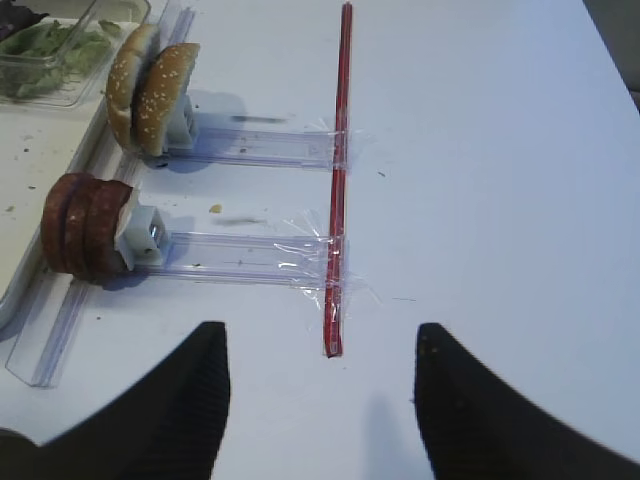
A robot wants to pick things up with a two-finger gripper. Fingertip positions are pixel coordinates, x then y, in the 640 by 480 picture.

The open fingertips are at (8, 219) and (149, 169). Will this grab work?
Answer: No

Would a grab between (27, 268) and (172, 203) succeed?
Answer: Yes

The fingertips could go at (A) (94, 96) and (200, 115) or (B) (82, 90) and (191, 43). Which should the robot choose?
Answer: A

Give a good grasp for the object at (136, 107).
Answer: [[99, 112], [214, 65]]

